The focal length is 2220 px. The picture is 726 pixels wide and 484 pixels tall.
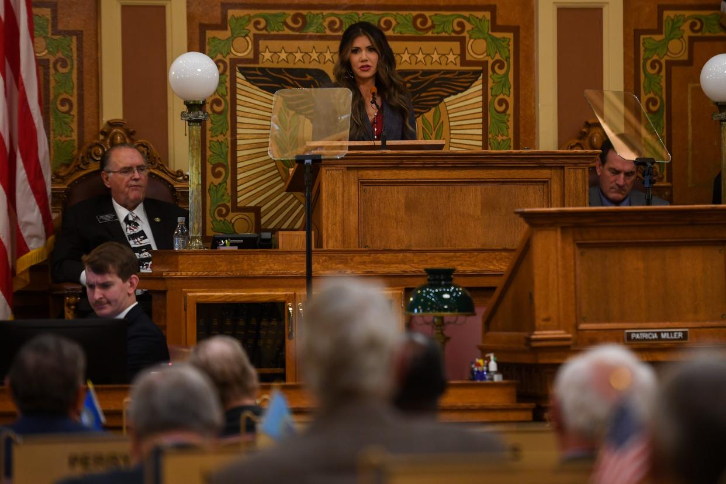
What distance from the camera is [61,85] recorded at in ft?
49.8

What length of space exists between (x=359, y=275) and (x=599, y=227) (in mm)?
1955

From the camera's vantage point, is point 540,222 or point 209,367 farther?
point 540,222

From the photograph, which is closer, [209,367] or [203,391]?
[203,391]

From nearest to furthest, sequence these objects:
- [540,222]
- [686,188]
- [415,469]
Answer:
[415,469] → [540,222] → [686,188]

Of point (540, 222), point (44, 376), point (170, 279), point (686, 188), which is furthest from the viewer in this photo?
point (686, 188)

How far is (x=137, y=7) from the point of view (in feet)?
50.2

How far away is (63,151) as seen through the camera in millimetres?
15047

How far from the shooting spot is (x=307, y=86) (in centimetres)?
1551

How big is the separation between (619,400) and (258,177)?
11650mm

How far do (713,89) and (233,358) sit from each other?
8.54 meters

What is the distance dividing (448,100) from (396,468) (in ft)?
41.2

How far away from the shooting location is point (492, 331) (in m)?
10.2

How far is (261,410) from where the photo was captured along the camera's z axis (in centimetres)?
577

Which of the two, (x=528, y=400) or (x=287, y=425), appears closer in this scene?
(x=287, y=425)

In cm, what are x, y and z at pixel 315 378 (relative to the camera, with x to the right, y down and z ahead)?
(-8, 24, 383)

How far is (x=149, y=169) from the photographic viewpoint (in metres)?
14.9

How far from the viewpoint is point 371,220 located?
1118cm

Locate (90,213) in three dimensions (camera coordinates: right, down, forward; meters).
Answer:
(-1.63, -0.17, 13.32)

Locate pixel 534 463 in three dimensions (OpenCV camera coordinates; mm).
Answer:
(305, 394, 3950)

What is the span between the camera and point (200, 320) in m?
10.8

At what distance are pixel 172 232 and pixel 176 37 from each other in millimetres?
2347

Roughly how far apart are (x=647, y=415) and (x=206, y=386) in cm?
128
